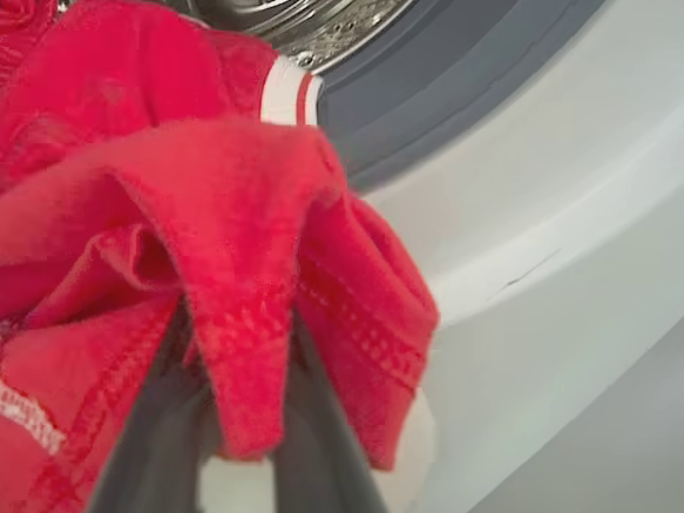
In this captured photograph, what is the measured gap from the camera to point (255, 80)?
0.672ft

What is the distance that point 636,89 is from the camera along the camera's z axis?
220mm

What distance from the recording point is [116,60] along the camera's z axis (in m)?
0.192

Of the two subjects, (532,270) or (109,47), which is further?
(532,270)

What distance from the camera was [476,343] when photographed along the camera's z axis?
29.2 centimetres

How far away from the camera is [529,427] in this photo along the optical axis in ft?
1.209

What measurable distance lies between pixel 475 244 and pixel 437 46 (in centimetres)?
8.9

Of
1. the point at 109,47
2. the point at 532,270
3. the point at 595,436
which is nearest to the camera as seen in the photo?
the point at 109,47

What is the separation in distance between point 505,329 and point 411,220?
7.7 centimetres

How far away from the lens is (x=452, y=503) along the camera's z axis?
0.438 meters

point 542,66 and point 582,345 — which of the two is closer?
point 542,66

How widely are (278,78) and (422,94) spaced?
0.168 feet

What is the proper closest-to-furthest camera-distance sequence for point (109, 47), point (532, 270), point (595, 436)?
point (109, 47), point (532, 270), point (595, 436)

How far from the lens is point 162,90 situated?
191 mm

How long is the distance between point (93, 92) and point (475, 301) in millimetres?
183

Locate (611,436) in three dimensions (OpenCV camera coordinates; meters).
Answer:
(0.291, 0.196, 0.709)

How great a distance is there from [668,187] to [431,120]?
0.324ft

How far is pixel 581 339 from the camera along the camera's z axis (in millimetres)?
306

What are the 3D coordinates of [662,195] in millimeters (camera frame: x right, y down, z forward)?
(121, -24, 241)

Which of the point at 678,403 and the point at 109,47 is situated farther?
the point at 678,403

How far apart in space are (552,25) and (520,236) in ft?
0.304

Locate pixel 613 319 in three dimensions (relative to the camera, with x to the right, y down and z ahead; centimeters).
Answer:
(12.5, 2.9, 29.8)

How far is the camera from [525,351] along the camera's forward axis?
0.995 feet
